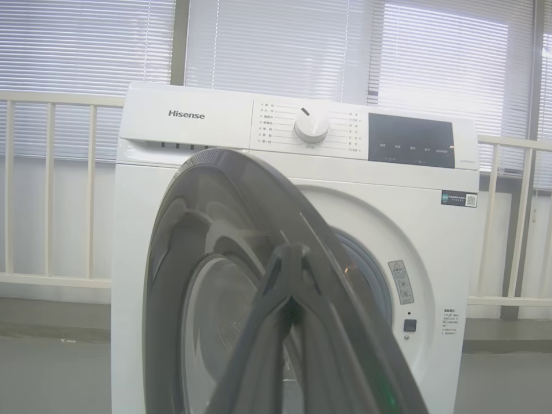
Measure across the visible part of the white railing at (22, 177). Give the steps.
Physical span ≈ 84.2 cm
Opposite edges: (17, 282), (27, 92)
Span in the image = √((27 − 17)² + (282 − 92)²) = 190 px
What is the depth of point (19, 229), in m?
1.232
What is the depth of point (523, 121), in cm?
149.6
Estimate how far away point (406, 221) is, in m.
0.462
